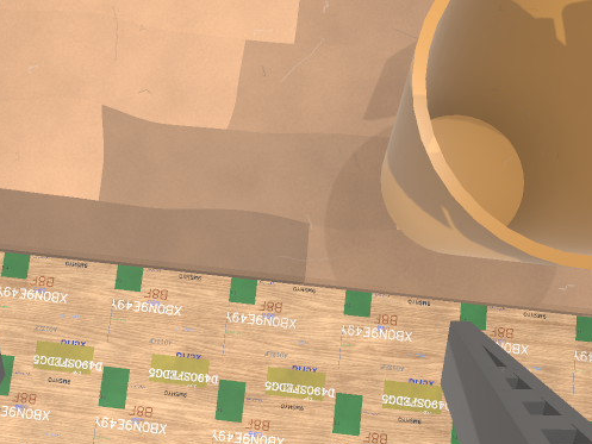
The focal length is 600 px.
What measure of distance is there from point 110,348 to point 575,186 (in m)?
1.032

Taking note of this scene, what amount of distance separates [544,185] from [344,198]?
0.071 meters

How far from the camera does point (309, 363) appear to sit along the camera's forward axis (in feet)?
3.660

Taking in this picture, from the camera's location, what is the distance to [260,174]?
23.2 cm

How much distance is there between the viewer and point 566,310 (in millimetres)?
232

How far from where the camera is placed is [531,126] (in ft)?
0.719

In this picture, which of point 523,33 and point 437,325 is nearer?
point 523,33

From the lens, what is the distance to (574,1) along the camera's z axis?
0.543 feet

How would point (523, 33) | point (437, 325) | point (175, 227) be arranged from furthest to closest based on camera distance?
point (437, 325) → point (175, 227) → point (523, 33)

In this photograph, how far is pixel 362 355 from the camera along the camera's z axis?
1.123 meters

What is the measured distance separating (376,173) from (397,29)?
0.194ft

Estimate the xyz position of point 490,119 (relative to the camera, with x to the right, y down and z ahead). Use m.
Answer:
(0.073, -0.039, 0.232)

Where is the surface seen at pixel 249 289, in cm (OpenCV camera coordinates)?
(-8.9, 12.9, 112.9)

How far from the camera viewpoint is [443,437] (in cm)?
111.0

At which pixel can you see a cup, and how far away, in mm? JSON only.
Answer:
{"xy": [527, 113], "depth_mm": 217}

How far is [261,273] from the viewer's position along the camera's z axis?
22.7cm

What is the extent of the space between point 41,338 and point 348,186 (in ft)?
3.360

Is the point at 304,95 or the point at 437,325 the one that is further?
the point at 437,325
